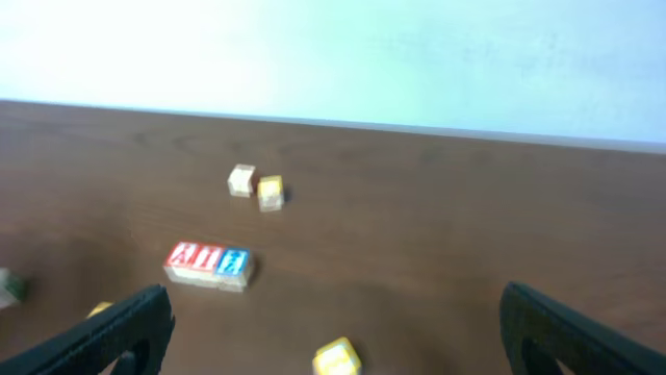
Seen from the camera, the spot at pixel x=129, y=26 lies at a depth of 650 millimetres.
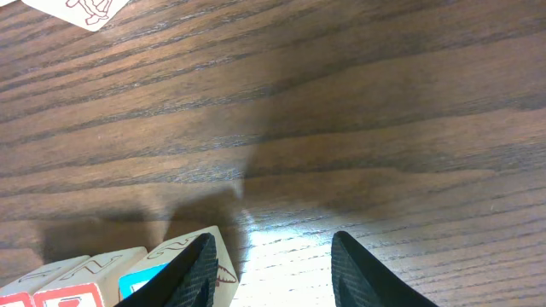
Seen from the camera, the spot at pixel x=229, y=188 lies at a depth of 120 millimetres.
